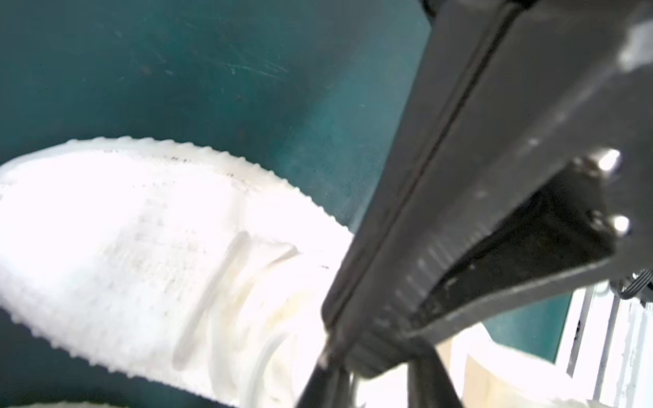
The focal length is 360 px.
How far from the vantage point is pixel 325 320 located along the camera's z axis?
0.083m

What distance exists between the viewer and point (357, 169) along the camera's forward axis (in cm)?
21.7

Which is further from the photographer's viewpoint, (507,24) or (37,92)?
(37,92)

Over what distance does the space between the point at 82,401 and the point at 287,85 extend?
16.5 cm

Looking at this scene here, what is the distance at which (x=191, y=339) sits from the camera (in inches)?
5.90

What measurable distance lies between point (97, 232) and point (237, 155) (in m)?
0.070

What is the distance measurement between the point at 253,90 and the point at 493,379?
0.576 ft

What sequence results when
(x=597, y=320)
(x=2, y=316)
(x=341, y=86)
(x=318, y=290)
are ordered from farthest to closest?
(x=597, y=320) > (x=341, y=86) > (x=2, y=316) > (x=318, y=290)

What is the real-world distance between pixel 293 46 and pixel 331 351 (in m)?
0.180

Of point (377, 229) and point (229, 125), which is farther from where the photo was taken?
point (229, 125)

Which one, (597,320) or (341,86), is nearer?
(341,86)

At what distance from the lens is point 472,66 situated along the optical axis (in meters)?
0.062

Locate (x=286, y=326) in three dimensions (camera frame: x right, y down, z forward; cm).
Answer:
(-1.3, 4.1, 14.3)

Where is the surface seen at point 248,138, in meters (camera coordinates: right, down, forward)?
(-0.042, -0.035, 0.202)

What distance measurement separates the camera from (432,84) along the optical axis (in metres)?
0.069

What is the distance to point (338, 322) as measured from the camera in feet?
0.256

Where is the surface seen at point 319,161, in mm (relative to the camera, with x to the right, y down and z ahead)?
(-3, -25, 211)

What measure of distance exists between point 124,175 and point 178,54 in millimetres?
76

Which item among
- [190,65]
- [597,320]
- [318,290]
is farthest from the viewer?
[597,320]

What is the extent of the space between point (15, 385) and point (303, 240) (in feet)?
0.403

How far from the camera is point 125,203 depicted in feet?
0.507

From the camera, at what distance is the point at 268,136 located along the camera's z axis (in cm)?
20.5

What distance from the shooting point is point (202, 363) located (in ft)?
0.488
